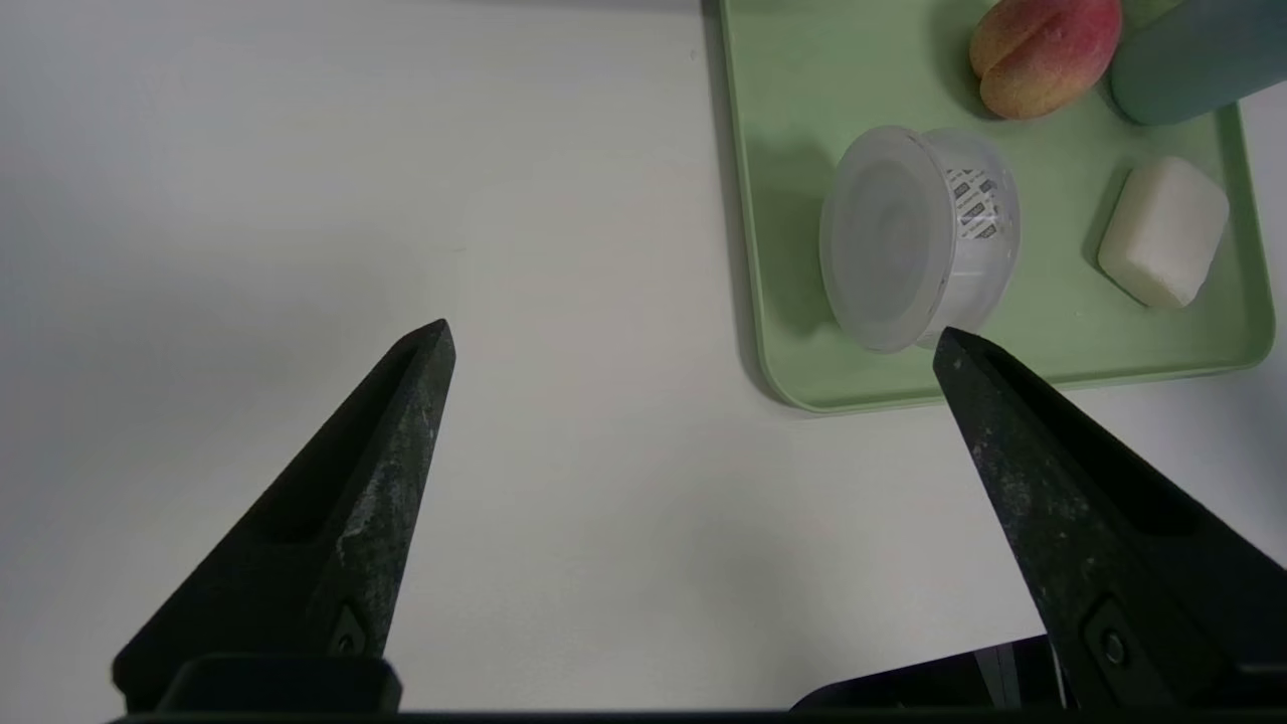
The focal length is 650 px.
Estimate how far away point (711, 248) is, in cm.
34.4
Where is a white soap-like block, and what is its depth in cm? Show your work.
Position in the image: (1163, 232)
Edges: (1137, 299), (1192, 166)
Size in pixels = √((1192 − 1137)² + (299 − 166)²) = 144 px
Physical size ≈ 9.2 cm
Depth = focal length × physical size ÷ size in pixels = 650 × 9.2 ÷ 144 = 41.5 cm
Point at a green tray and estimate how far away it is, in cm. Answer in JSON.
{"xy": [847, 66], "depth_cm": 37.7}
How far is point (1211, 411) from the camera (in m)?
0.43
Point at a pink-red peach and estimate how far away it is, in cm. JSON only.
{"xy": [1043, 43], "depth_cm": 34.2}
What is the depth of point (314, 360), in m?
0.29
